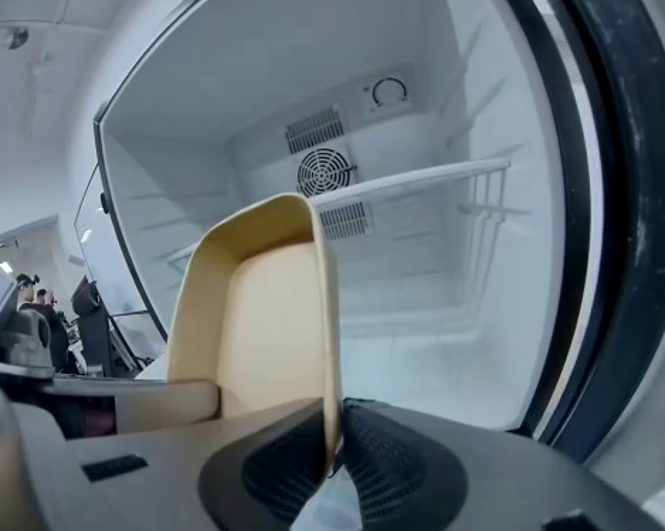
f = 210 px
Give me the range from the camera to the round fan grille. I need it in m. 0.31
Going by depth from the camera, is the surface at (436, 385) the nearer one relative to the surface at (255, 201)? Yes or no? Yes
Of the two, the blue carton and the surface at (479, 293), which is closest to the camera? Not found
